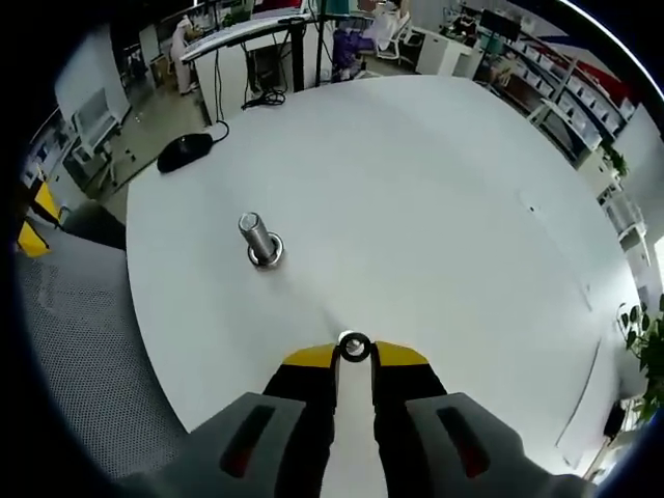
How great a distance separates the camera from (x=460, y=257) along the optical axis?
0.23m

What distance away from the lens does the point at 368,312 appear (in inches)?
7.77

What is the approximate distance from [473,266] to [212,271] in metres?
0.30

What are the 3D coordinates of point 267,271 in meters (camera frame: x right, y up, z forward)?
(-0.077, -0.027, 0.208)

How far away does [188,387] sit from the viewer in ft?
0.47

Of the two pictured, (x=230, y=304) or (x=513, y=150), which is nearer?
(x=230, y=304)

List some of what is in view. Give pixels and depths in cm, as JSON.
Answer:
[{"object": "washer", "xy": [354, 347], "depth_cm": 12.0}]

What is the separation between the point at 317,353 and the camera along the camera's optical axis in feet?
0.30

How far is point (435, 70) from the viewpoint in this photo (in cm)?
210.3

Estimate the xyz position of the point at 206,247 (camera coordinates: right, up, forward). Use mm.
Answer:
(-157, -3, 215)

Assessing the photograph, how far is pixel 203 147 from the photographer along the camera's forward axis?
27.6 centimetres

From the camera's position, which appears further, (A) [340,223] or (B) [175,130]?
(B) [175,130]

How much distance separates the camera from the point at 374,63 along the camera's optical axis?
2322 millimetres

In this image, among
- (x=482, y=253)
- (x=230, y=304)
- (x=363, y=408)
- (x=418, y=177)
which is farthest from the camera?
(x=418, y=177)

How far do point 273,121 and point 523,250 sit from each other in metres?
0.46

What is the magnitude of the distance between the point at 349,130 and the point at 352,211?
164mm

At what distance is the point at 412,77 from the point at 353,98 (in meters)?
0.29

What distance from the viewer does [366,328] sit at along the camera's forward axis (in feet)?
0.63
